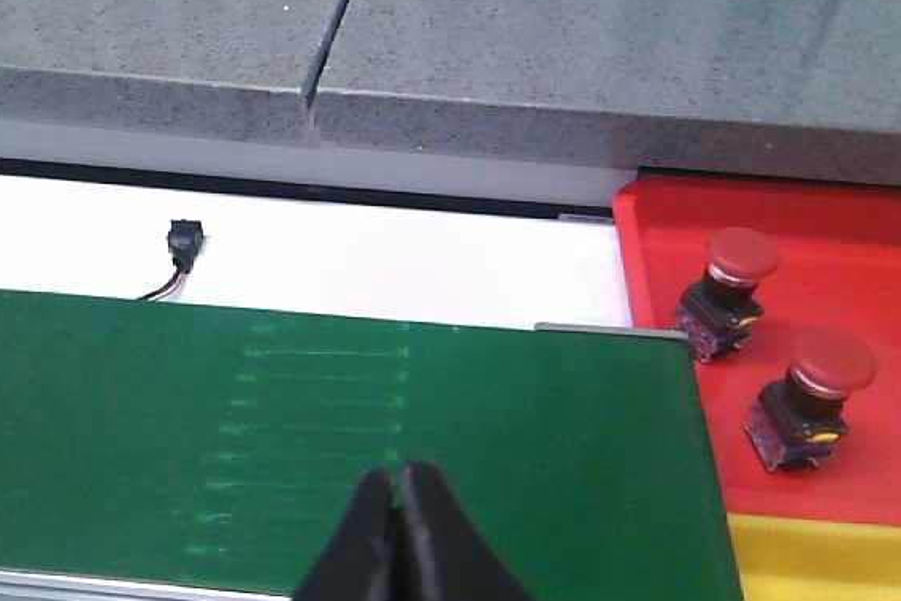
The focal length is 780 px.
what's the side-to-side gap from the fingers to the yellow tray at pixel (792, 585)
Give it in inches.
7.3 inches right or so.
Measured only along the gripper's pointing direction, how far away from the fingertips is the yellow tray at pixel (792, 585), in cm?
Roughly 20.7 centimetres.
